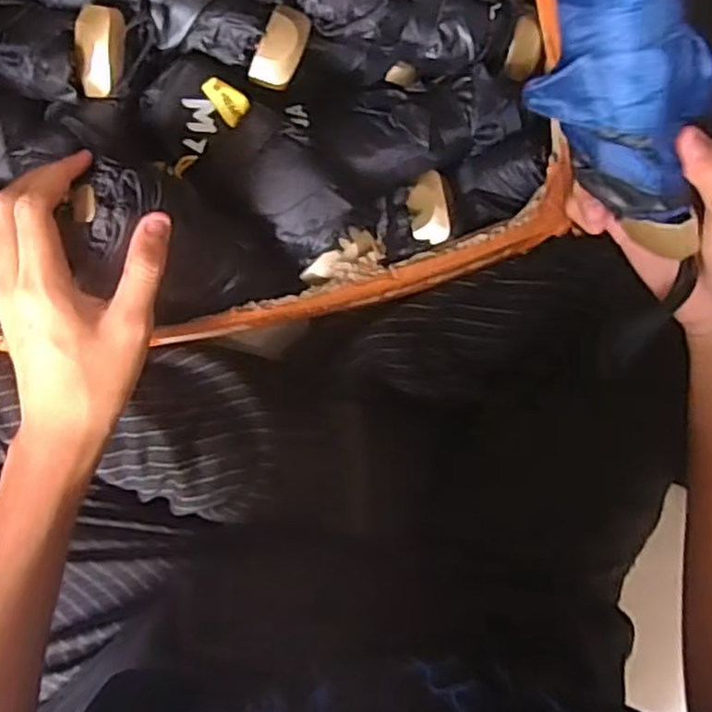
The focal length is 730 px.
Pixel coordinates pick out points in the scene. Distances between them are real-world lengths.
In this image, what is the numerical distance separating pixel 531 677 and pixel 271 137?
1.215 feet

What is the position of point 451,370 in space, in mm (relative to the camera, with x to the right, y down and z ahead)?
(68, 7, 544)

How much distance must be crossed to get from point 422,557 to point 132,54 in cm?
37.1

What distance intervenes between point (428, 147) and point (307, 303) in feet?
0.411

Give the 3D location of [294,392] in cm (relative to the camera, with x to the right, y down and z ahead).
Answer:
(-4.6, 2.3, 54.0)

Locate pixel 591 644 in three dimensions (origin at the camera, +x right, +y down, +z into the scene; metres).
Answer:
(0.151, 0.181, 0.517)

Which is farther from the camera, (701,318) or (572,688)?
(572,688)

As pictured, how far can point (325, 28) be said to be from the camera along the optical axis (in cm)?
42.3

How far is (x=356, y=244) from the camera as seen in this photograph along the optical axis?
45.6 cm

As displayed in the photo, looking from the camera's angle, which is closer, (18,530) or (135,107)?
(18,530)

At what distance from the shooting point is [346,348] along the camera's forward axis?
21.50 inches

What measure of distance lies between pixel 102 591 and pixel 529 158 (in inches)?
15.88

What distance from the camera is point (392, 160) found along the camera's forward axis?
1.489ft

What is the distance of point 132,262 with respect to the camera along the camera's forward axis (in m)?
0.354

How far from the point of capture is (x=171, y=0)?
38.8 cm

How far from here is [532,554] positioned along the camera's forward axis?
1.732 feet

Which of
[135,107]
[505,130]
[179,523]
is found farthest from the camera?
[179,523]

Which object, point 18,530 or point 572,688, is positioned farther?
point 572,688

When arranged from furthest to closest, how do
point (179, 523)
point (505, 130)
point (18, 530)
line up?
point (179, 523) → point (505, 130) → point (18, 530)

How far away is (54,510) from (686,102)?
1.116ft

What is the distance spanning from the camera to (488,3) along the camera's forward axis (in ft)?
1.447

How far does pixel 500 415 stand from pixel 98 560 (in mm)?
296

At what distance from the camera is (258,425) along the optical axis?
1.714 feet
